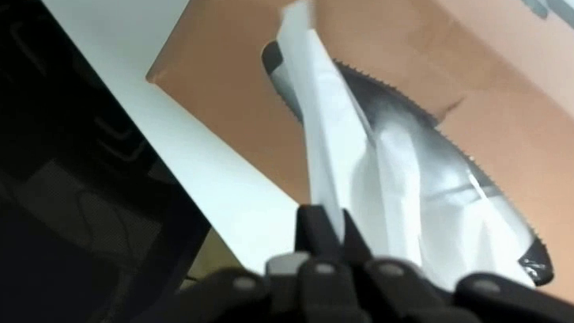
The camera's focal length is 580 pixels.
How far back from the lens is the box at pixel (385, 4)?
21.9cm
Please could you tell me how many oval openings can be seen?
There is one oval opening.
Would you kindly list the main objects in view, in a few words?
A brown box, white tissue, black gripper
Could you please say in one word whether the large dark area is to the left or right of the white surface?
Left
